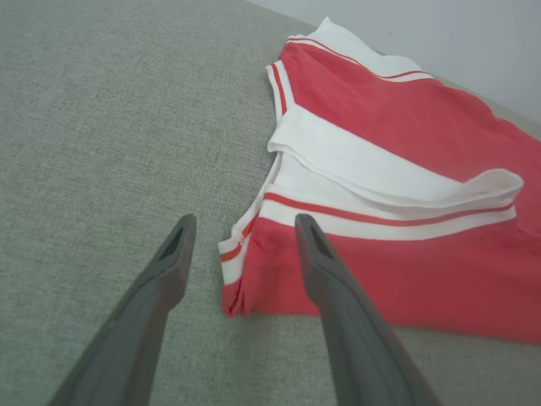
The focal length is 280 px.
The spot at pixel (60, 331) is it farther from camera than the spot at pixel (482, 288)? No
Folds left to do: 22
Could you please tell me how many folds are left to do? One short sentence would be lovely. There are 22 folds left to do.
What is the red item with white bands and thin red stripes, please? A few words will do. A folded piece of cloth
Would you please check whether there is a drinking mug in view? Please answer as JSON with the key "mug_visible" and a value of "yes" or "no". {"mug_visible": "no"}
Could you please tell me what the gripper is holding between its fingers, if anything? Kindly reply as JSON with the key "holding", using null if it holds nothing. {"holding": null}
